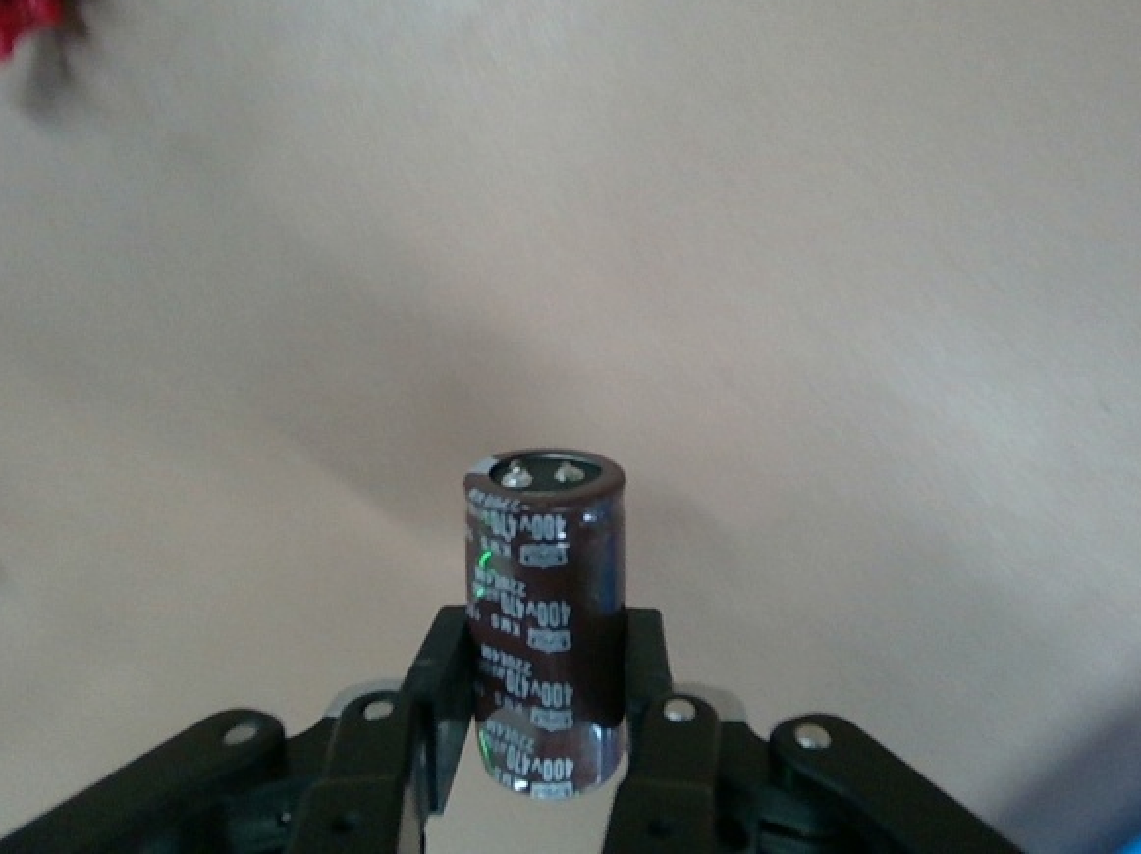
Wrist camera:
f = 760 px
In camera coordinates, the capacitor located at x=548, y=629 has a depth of 5.4 in.
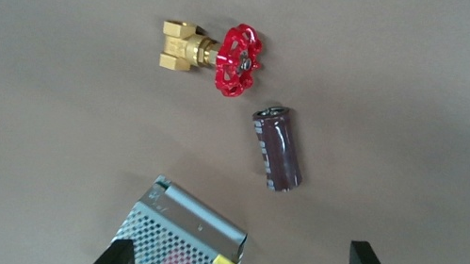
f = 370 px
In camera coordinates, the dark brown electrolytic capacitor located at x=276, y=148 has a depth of 11.1 in.
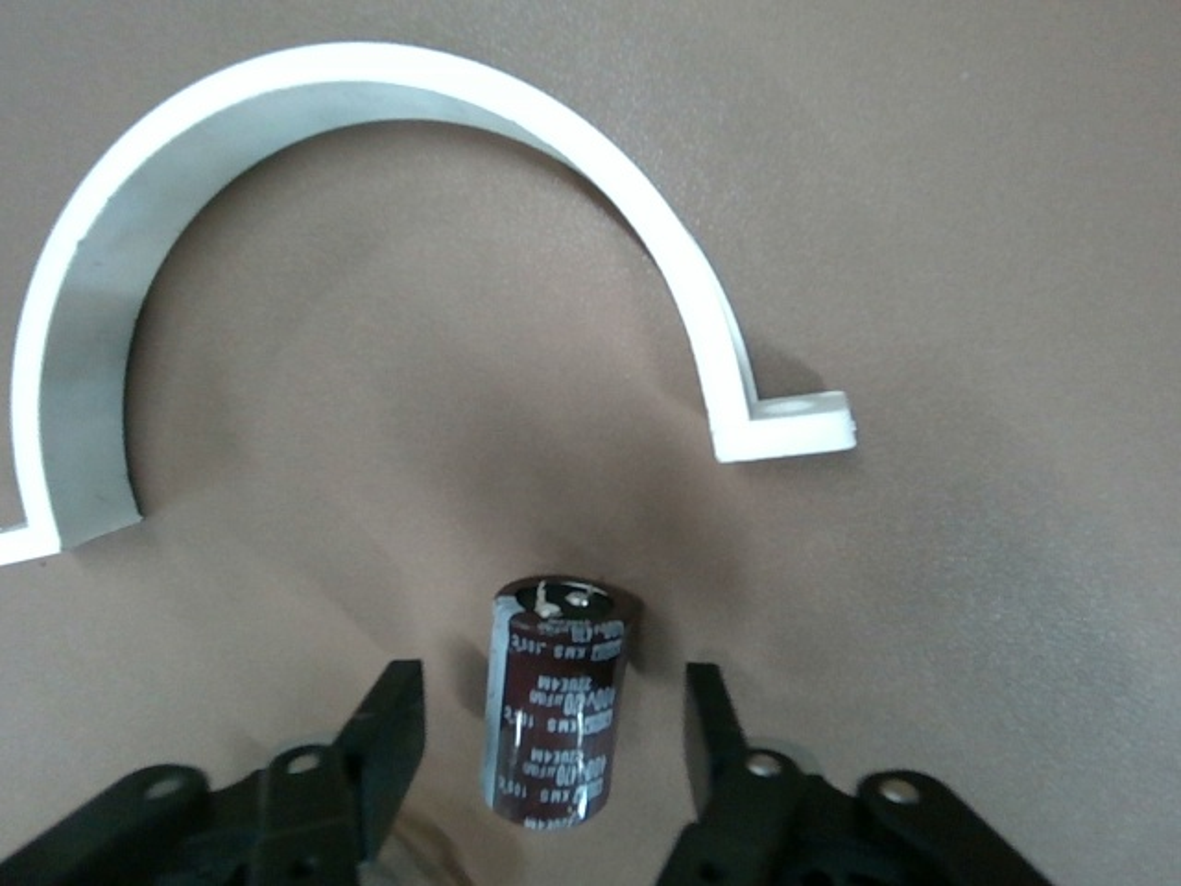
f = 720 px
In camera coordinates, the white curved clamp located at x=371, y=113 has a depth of 6.0 in.
